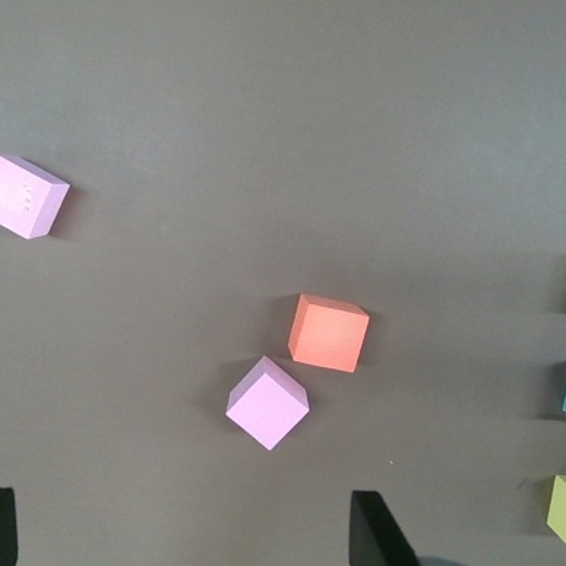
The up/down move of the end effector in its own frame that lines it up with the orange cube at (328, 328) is 0.009 meters up.
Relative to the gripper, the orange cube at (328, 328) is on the right.
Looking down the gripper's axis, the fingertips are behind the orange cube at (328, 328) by 0.395 meters.
